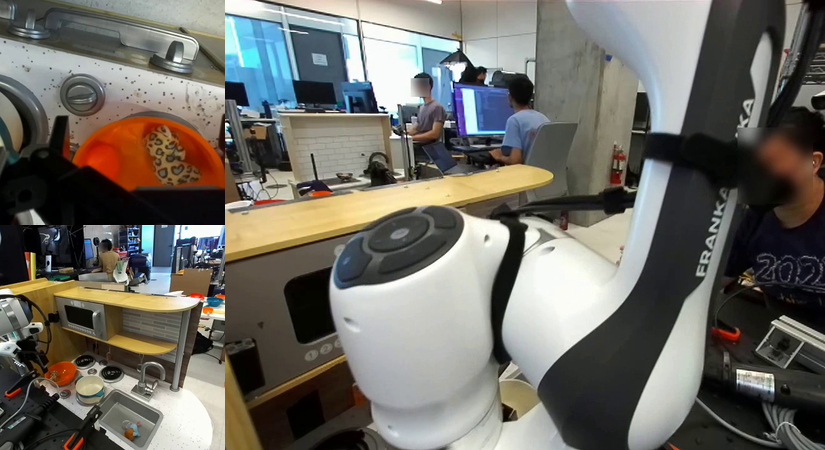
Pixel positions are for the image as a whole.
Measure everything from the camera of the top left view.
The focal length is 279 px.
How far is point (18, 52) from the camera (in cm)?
32.9
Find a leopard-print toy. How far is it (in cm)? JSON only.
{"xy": [173, 163], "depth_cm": 28.6}
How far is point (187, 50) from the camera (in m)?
0.41
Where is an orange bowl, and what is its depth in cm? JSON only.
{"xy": [130, 172], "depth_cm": 34.3}
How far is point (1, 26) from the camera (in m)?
0.37
